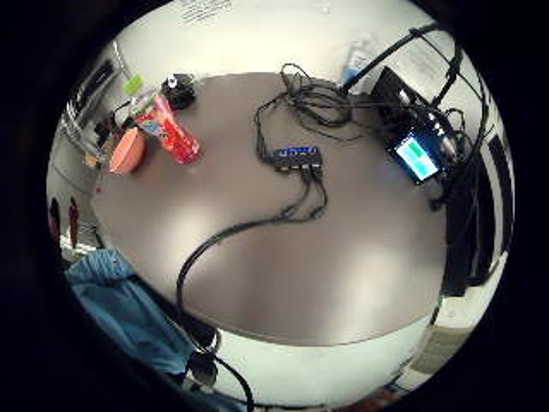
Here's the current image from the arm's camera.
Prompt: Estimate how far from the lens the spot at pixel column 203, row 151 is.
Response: 10.5in

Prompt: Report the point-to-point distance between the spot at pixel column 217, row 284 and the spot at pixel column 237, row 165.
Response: 9.1in

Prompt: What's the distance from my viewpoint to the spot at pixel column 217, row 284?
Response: 7.4in

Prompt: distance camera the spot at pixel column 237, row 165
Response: 10.1in

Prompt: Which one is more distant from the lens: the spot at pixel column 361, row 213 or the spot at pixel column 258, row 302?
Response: the spot at pixel column 361, row 213

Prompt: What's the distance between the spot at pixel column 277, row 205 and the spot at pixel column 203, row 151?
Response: 8.5in

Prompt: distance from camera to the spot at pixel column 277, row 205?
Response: 9.0in

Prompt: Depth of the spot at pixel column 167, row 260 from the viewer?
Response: 7.6in

